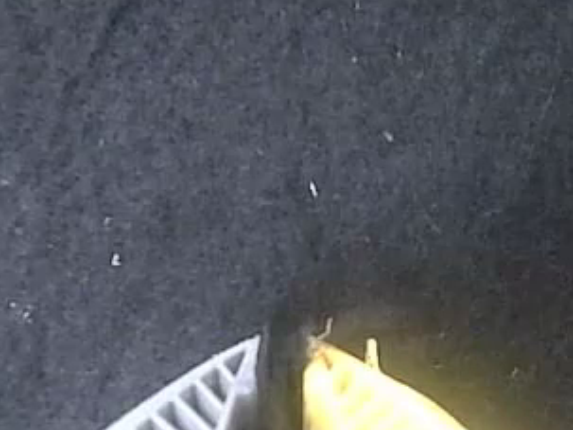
Q1. How far is the point at [432, 182] located from the point at [324, 258] (inches)? Tell me briefly.
A1. Around 0.9 inches.

Q2. Would the point at [252, 199] be more than 3 inches from the camera in this shot? (Y/N)
A2. Y

Q3. What's the straight distance from the point at [252, 199] over to the point at [443, 288] (inches)? Tell me briefly.
A3. Approximately 1.4 inches.

Q4. i need the depth for the point at [33, 88]
(in inches) Tell me briefly.
A4. About 6.1 inches from the camera.

Q5. Let me know the depth of the point at [492, 252]. (in inches) Tell me briefly.
A5. Somewhere near 5.5 inches.

Q6. I'd like the distance from the camera to the point at [432, 182]. (in inches) Tell me briefly.
A6. About 5.6 inches.

Q7. How far does the camera sit from the point at [95, 340] (inches)? Tell me briefly.
A7. 5.7 inches from the camera.

Q8. In three-dimensional space, how far apart are the point at [492, 252] and the point at [33, 88] (inches)? Tell me briefly.
A8. Best guess: 3.3 inches.

